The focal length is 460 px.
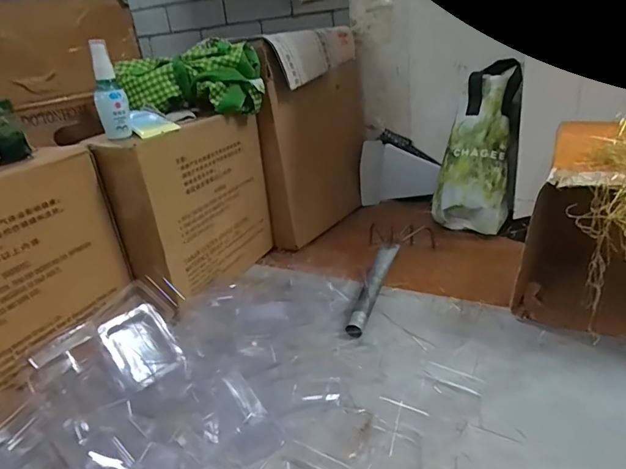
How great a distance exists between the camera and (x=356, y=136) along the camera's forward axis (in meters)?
1.026

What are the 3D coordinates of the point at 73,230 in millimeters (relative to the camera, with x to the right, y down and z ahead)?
(-299, -5, 569)

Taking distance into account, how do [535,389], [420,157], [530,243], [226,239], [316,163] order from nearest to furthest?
1. [535,389]
2. [530,243]
3. [226,239]
4. [316,163]
5. [420,157]

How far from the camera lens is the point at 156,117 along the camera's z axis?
66.4 cm

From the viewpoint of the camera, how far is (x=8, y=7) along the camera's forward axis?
2.227 ft

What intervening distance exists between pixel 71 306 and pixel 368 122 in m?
0.766

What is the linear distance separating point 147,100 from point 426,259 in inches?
20.96

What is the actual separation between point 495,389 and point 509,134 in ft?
1.651

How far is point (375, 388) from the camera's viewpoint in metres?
0.517

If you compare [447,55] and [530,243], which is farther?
[447,55]

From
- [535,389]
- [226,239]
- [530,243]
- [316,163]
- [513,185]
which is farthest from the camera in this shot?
[316,163]

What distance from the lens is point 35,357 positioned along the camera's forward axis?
20.56 inches

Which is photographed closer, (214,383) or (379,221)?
(214,383)

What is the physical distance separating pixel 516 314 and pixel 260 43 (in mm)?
576

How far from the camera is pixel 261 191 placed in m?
0.830

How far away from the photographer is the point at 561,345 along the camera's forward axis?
55.5cm

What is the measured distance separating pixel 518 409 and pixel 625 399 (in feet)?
0.356

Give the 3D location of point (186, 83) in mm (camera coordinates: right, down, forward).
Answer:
(-194, -233, 703)

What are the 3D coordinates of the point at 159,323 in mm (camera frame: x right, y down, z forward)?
(-193, 112, 574)

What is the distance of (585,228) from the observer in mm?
490

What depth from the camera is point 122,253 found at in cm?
64.4

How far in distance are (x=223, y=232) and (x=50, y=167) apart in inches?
10.76

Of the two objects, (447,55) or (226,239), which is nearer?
(226,239)
